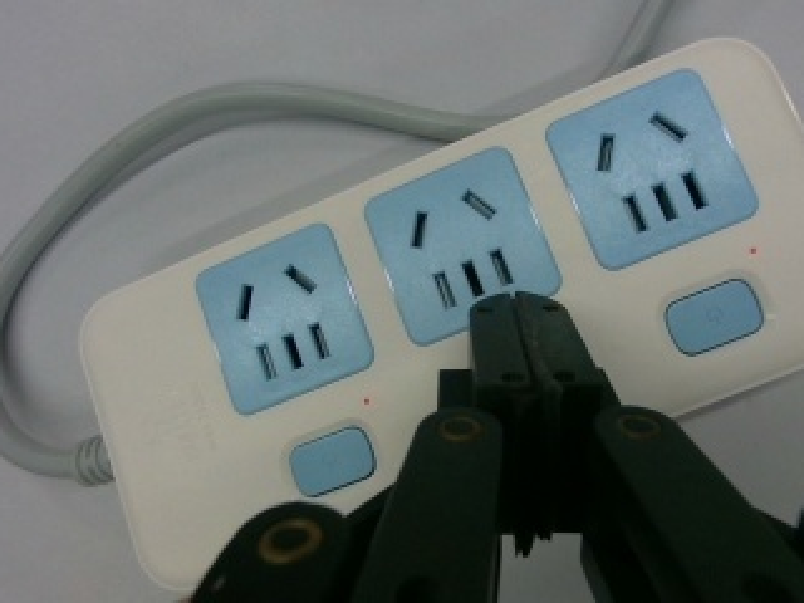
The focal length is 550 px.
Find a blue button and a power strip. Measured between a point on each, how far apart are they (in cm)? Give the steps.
Blue button: pixel (712, 317), depth ~ 10.8 cm
Power strip: pixel (641, 204), depth ~ 11.2 cm
Difference across the image ~ 2.6 cm
Depth difference = 11.2 - 10.8 = 0.4 cm
Straight-line distance = sqrt(difference across the image**2 + depth difference**2) = sqrt(2.6**2 + 0.4**2) = 2.6 cm
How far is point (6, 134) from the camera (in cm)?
16.9
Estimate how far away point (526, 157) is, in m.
0.116
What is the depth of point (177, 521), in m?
0.118
